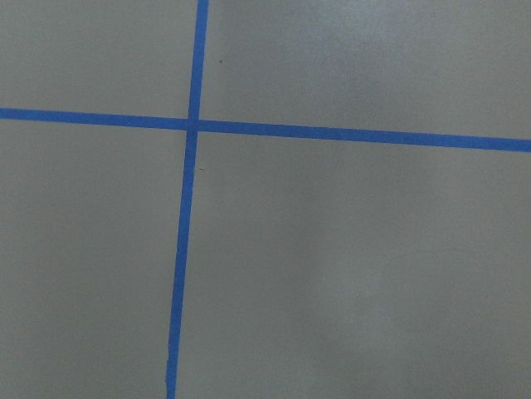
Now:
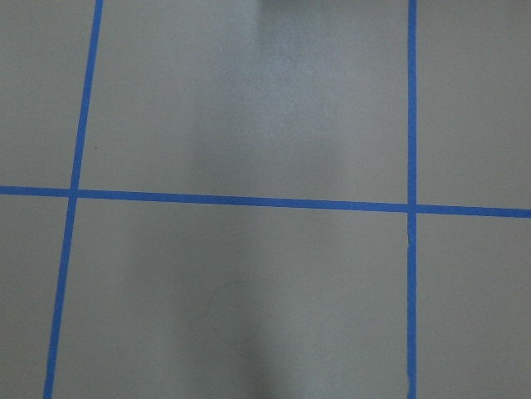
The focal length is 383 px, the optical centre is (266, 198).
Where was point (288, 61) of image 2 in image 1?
out of view
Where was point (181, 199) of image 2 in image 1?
[339, 136]
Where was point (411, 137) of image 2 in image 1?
out of view
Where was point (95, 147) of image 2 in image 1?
[219, 61]
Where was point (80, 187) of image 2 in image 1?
[200, 117]
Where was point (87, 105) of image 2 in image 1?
[206, 0]
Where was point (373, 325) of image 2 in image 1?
out of view
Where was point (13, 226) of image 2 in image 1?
[116, 168]
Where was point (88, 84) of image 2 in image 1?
out of view
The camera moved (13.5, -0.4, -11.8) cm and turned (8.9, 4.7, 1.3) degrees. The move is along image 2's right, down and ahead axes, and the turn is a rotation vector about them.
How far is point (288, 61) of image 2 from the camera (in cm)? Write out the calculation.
Same point in image 1: out of view, so can't triangulate
Depth by eye ≈ 47.4 cm
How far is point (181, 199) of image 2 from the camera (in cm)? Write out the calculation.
Same point in image 1: (339, 136)
Lens distortion: small
Without the rotation = (339, 136) rotated by (-8.9, -4.7, -1.3) degrees = (305, 195)
Disparity in x = 305 − 181 = 124 px
Pixels from centre = 305 − 266 = 39 px
Depth = (focal length × move right − pixels from centre × move ahead) ÷ disparity = (383 × 13.5 − 39 × (-11.8)) ÷ 124 = (5170.5 − (-460.2)) ÷ 124 = 5630.7 ÷ 124 = 45.4 cm
